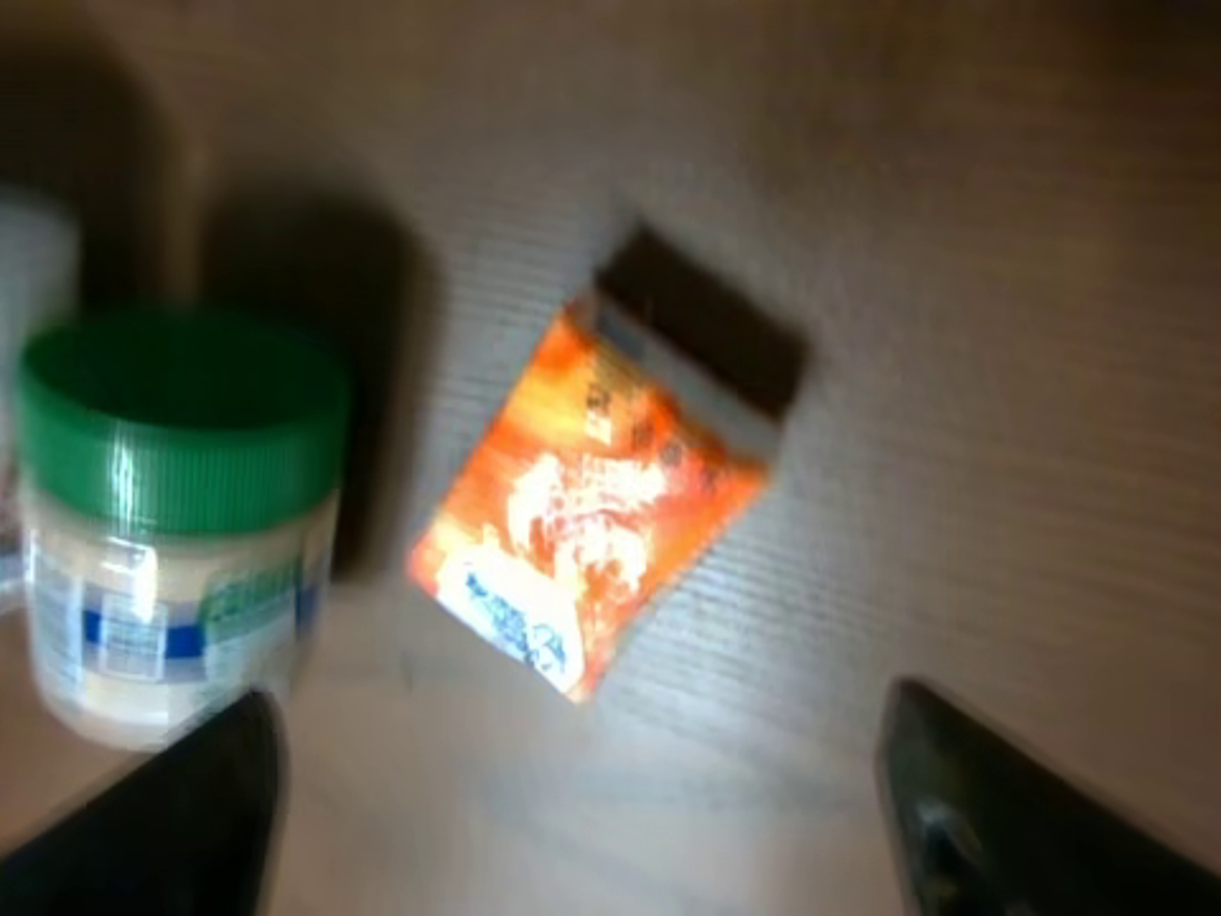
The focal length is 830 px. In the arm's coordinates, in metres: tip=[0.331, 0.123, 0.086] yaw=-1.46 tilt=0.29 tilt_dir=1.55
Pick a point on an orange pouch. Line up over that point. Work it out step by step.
Orange pouch: at (616, 466)
Where the gripper would land: (671, 510)
Error right in the image ≈ -0.010 m
Error up in the image ≈ 0.007 m
Image right, in the arm's axes = (cos(yaw), sin(yaw)) = (cos(-1.46), sin(-1.46)) = (0.111, -0.994)
Image up, in the arm's axes = (-sin(yaw), cos(yaw)) = (0.994, 0.111)
Move = error right × image right + error up × image up = -0.010 × (0.111, -0.994) + 0.007 × (0.994, 0.111) = (0.006, 0.011) m
Target = tip + move = (0.331, 0.123) + (0.006, 0.011) = (0.337, 0.134) m
Length of the move = √(0.006² + 0.011²) = 0.013 m
Already lined up (within 0.02 m)? 0.013 < 0.02, so yes
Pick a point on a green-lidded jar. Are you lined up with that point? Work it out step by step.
Green-lidded jar: at (181, 405)
Where the gripper would land: (671, 510)
Error right in the image ≈ -0.093 m
Error up in the image ≈ 0.016 m
Image right, in the arm's axes = (cos(yaw), sin(yaw)) = (cos(-1.46), sin(-1.46)) = (0.111, -0.994)
Image up, in the arm's axes = (-sin(yaw), cos(yaw)) = (0.994, 0.111)
Move = error right × image right + error up × image up = -0.093 × (0.111, -0.994) + 0.016 × (0.994, 0.111) = (0.006, 0.094) m
Target = tip + move = (0.331, 0.123) + (0.006, 0.094) = (0.337, 0.217) m
Length of the move = √(0.006² + 0.094²) = 0.094 m
Lined up (within 0.02 m)? 0.094 ≥ 0.02, so no
